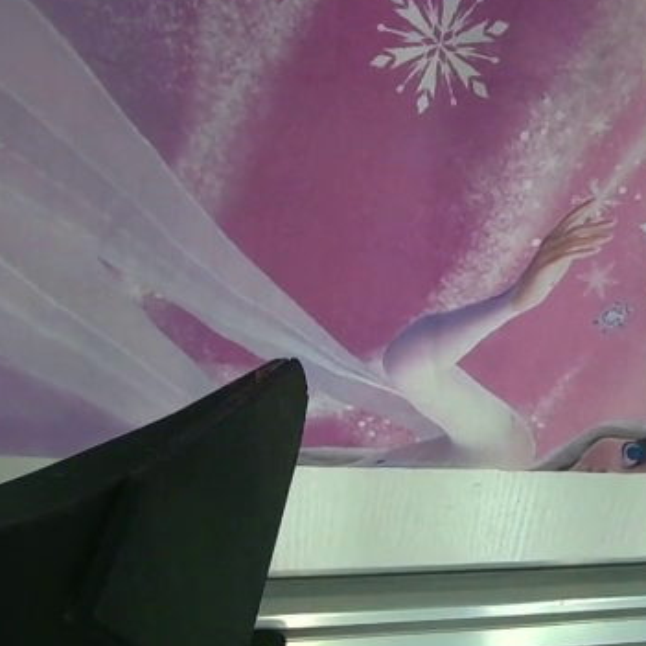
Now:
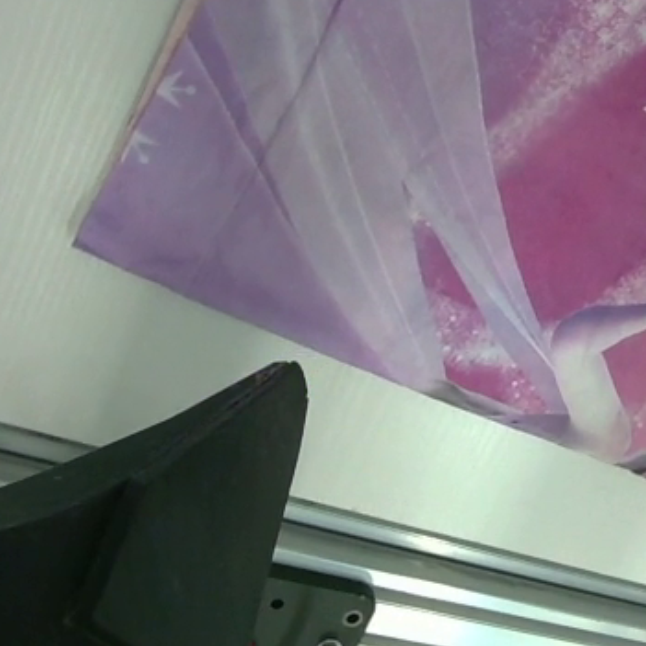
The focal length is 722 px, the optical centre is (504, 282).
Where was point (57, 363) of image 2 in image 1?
out of view
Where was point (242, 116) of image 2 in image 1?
out of view
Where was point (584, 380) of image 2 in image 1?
[449, 396]
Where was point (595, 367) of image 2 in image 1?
[456, 380]
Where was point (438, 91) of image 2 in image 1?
[75, 141]
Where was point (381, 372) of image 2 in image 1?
hidden
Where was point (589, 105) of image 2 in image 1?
[291, 87]
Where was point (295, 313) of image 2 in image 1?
[57, 431]
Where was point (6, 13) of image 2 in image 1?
out of view
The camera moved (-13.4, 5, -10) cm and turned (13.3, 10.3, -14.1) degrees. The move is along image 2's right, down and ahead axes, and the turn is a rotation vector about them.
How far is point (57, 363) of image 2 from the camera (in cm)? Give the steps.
Match in image 1: out of view, so can't triangulate
Estimated depth ≈ 29.9 cm
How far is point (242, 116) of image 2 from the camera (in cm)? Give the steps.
Match in image 1: out of view, so can't triangulate
Estimated depth ≈ 28.5 cm
